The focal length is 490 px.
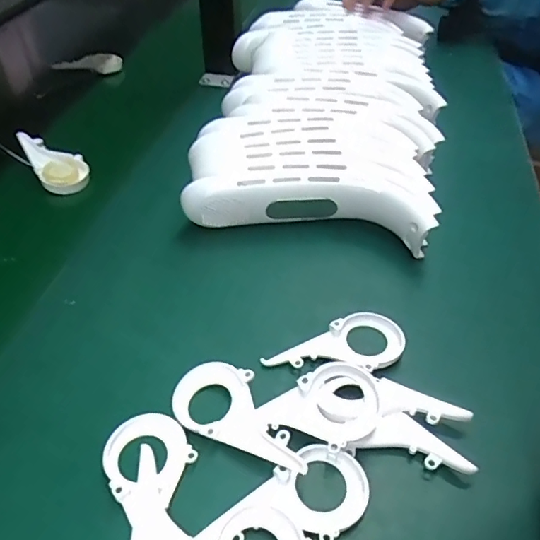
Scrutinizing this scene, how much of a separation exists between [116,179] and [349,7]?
429mm

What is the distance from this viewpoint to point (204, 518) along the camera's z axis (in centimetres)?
25.7

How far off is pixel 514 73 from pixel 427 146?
2.369ft

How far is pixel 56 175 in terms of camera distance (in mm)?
483

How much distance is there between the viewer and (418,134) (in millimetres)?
462

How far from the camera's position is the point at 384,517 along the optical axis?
0.257m

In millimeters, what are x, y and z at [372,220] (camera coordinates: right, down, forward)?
(87, -42, 420)

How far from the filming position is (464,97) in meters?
0.603

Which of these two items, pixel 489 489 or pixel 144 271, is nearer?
pixel 489 489

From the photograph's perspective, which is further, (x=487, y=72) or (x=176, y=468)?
(x=487, y=72)

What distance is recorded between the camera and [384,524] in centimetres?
25.5

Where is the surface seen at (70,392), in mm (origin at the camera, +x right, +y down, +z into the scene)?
(-128, 79, 318)

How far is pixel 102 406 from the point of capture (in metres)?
0.314

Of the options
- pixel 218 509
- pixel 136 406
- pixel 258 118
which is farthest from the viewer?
pixel 258 118

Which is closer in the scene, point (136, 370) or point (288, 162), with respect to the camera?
point (136, 370)

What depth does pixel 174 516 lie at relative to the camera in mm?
255

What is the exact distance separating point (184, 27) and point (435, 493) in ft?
2.207

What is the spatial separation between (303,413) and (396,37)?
545 millimetres

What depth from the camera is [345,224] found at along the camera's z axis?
16.85 inches

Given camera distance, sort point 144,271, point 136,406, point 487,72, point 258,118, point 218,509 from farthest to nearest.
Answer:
1. point 487,72
2. point 258,118
3. point 144,271
4. point 136,406
5. point 218,509

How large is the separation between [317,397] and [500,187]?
38.6 centimetres

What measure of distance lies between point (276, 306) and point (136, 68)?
0.487m

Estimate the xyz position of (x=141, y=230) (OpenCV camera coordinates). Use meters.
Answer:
(-0.113, -0.034, 0.435)
